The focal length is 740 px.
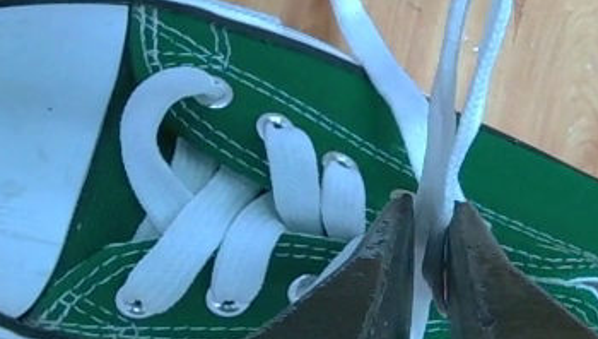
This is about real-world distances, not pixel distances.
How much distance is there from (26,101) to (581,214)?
133mm

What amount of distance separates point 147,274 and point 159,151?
2.7 centimetres

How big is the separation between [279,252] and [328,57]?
0.056 metres

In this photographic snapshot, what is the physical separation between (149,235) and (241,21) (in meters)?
0.059

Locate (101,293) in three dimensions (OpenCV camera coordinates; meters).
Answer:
(-0.039, 0.025, 0.164)

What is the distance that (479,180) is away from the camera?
0.184m

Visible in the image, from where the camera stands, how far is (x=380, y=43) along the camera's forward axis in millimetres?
199

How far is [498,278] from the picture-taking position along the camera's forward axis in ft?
0.332

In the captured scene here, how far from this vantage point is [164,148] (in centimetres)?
16.9

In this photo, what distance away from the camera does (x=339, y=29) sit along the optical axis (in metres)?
0.221

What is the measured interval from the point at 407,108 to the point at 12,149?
87mm

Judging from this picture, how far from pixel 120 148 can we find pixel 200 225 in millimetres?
24

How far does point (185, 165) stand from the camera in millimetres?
168

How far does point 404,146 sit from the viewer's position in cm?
18.3

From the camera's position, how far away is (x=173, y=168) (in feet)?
0.548

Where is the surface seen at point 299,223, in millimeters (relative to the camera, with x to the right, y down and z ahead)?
(1, 11, 164)

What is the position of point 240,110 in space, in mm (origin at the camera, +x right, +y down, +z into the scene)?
(-13, -14, 174)

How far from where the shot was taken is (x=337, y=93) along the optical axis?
18.7 centimetres
